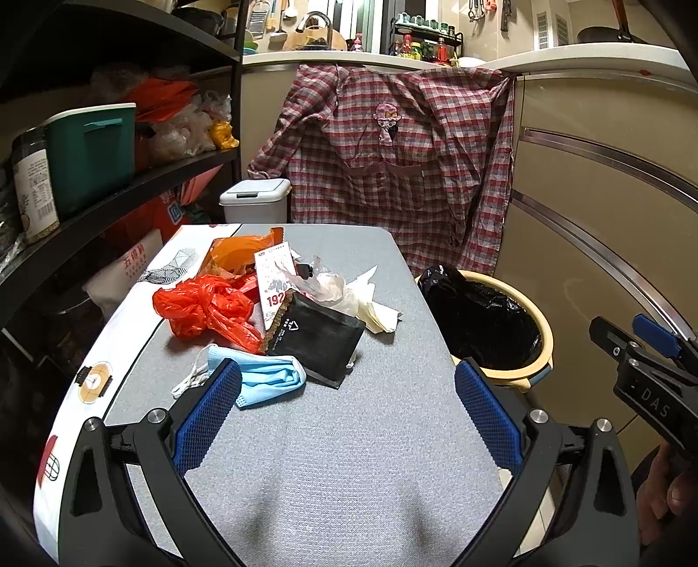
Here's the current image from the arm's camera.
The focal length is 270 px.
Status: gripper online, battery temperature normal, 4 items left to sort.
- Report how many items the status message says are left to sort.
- 4 items
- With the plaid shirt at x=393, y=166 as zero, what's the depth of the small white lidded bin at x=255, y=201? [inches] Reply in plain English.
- Around -4.2 in, I think.
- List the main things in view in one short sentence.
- There is a table with plastic bags, a blue face mask, a black packet and crumpled tissue, plus a lined trash bin, a checked garment, shelves and a kitchen counter.
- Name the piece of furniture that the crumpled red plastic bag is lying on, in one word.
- Table
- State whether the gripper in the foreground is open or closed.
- It is open
